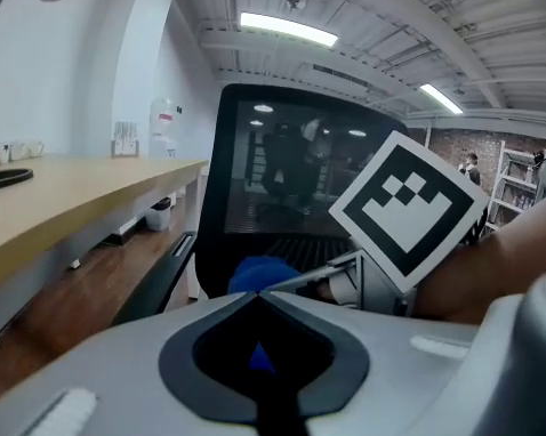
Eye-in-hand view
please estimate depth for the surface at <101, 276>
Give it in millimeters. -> 752
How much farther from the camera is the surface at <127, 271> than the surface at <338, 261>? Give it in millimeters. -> 779
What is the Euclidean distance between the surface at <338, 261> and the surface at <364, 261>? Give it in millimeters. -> 18
